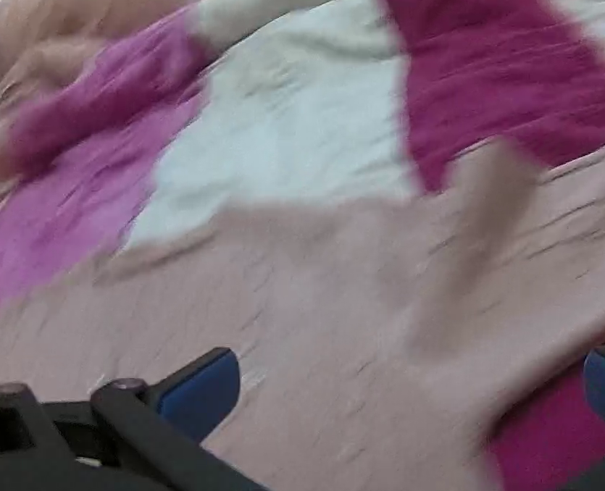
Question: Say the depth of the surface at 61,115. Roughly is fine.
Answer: 76 cm

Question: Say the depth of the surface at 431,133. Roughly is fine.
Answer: 39 cm

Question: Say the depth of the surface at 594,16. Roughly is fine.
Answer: 41 cm

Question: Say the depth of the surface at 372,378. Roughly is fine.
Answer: 24 cm

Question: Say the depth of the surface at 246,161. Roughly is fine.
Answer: 50 cm

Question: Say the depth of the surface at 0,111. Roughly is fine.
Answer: 100 cm

